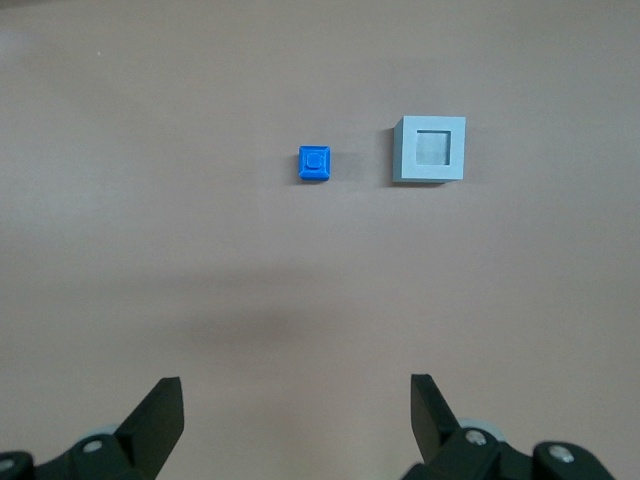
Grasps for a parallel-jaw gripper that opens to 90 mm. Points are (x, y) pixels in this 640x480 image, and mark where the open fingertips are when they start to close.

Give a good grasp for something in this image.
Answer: [[294, 164], [336, 164]]

